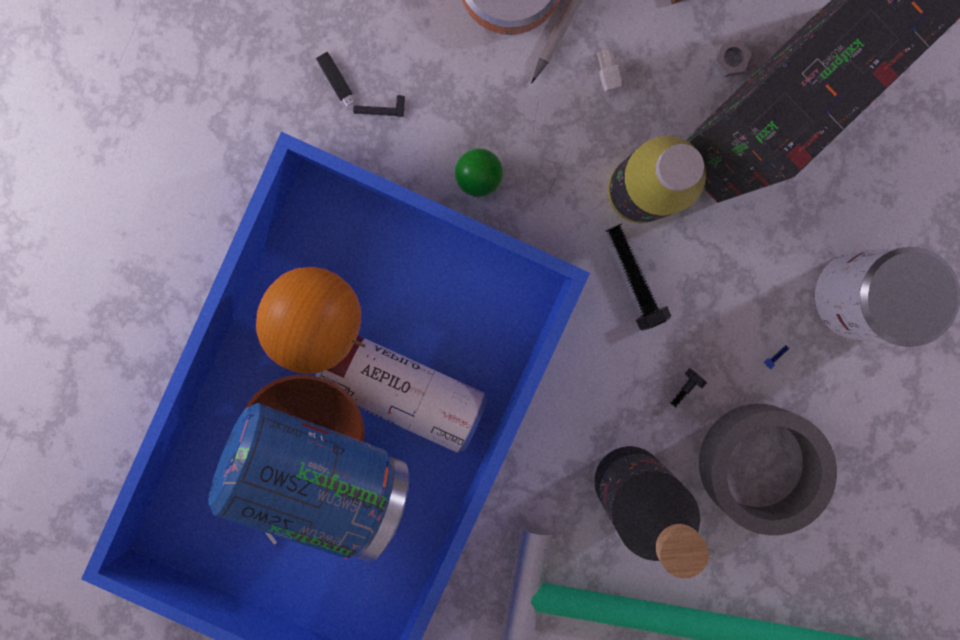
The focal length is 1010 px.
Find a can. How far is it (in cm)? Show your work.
Position in the image: (409, 394)
Endpoints: (387, 420), (414, 361)
Size in pixels = √((414 − 387)² + (420 − 361)²) = 65 px
Physical size ≈ 5.2 cm
Depth = focal length × physical size / size in pixels = 1010 × 5.2 / 65 = 80.8 cm
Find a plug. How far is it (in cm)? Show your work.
Position in the image: (609, 70)
Endpoints: (604, 49), (614, 89)
Size in pixels = √((614 − 604)² + (89 − 49)²) = 41 px
Physical size ≈ 3.4 cm
Depth = focal length × physical size / size in pixels = 1010 × 3.4 / 41 = 83.8 cm
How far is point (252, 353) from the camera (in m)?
0.850
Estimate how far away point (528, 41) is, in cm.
84.3
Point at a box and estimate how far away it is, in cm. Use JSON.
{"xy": [814, 90], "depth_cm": 63.8}
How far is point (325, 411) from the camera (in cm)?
81.8
